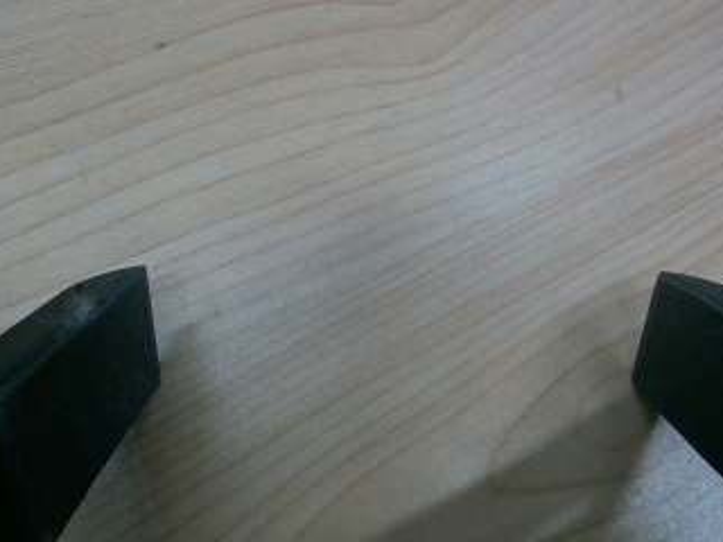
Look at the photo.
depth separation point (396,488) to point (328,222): 2.2 centimetres
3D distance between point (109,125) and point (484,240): 9.5 centimetres
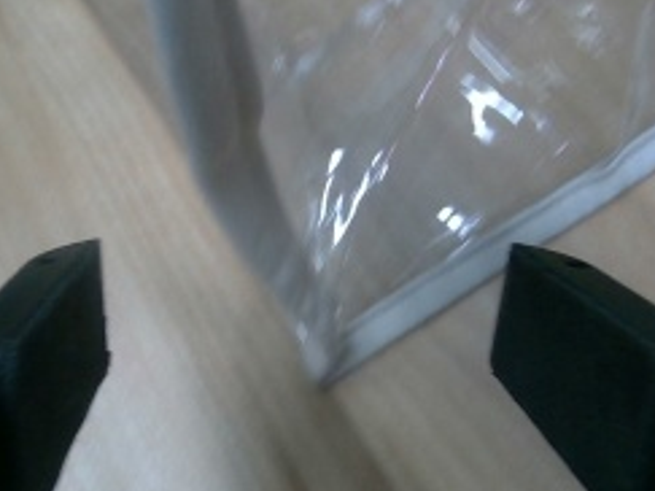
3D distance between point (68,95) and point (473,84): 13.6 centimetres
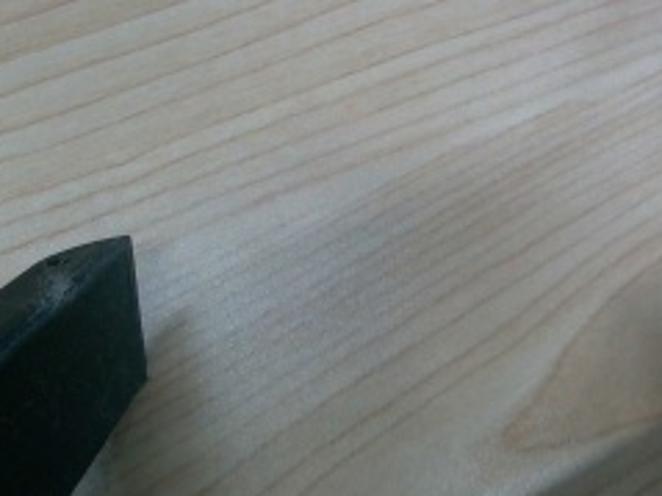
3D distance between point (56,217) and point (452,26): 8.7 centimetres
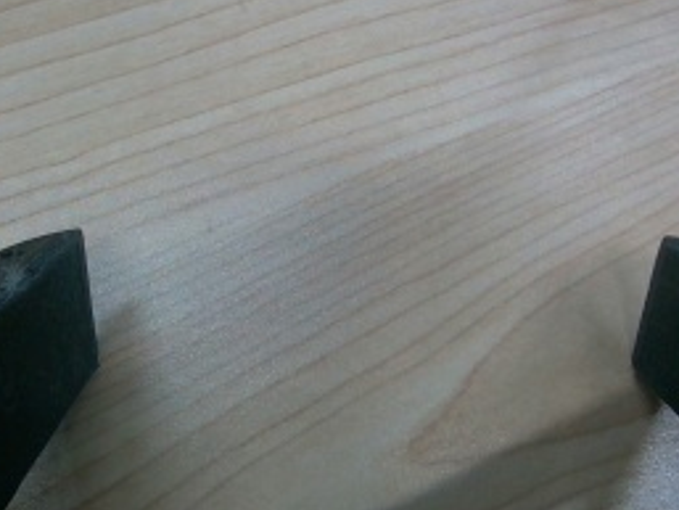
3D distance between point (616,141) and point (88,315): 10.4 centimetres
